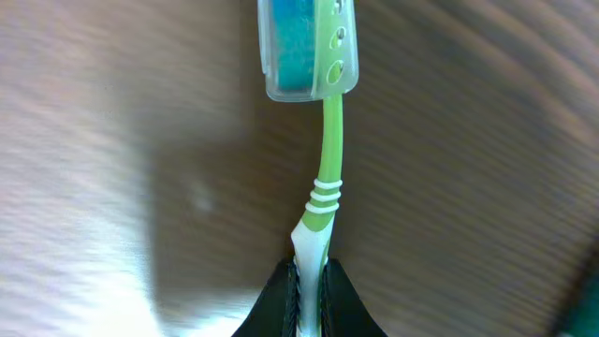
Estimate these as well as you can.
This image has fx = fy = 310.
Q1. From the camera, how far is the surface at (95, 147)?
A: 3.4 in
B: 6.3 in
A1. A

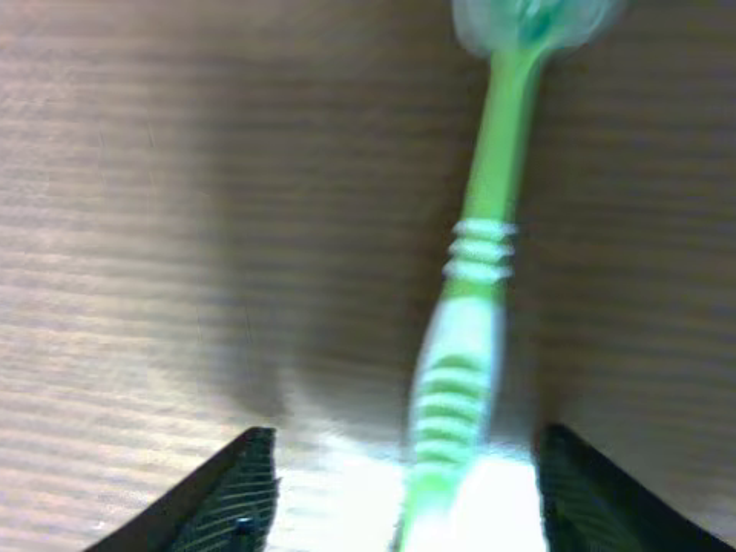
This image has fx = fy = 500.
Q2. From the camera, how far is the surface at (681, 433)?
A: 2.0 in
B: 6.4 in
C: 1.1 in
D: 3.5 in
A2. D

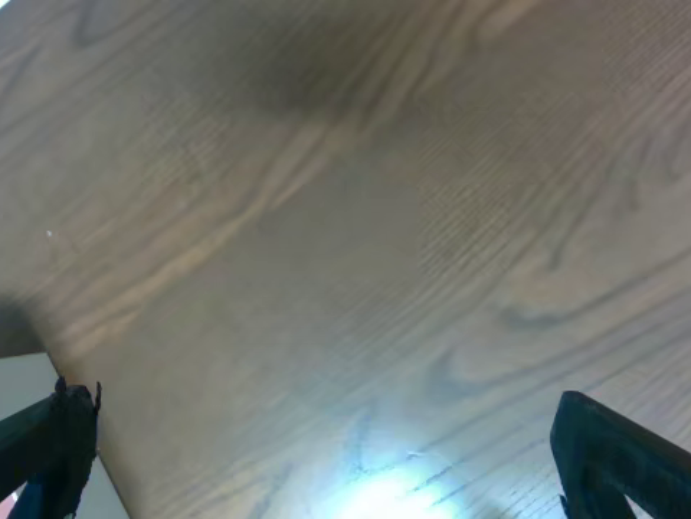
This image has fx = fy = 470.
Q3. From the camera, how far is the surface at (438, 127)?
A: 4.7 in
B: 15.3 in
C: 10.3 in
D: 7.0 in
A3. B

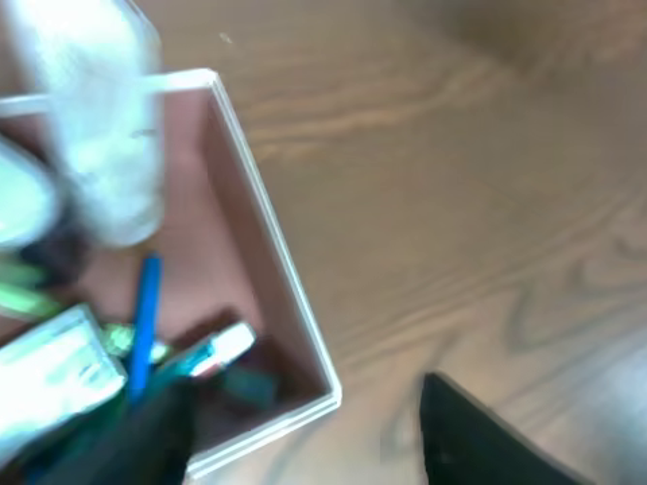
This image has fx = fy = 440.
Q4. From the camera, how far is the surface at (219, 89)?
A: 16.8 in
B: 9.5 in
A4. B

